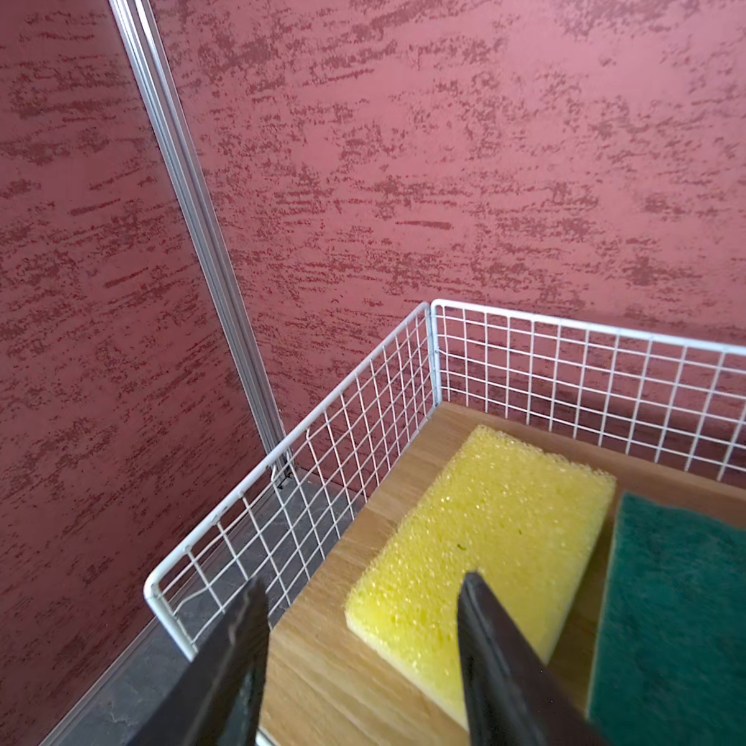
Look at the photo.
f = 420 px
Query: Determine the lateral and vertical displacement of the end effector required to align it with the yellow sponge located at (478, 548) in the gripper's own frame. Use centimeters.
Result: right by 5.2, down by 5.3
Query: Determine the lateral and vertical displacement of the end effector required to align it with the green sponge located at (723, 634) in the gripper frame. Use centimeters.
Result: right by 12.1, down by 4.8
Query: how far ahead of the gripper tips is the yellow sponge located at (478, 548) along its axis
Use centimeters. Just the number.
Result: 5.9
